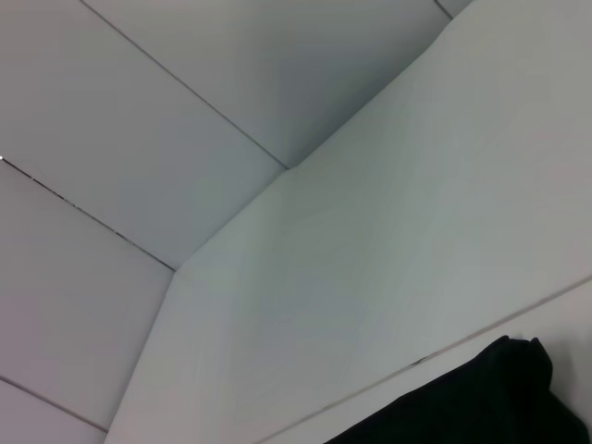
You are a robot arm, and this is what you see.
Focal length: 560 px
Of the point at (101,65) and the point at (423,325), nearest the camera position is the point at (423,325).
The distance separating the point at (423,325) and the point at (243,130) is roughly sixty-four centimetres.
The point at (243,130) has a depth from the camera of one hundred three centimetres.
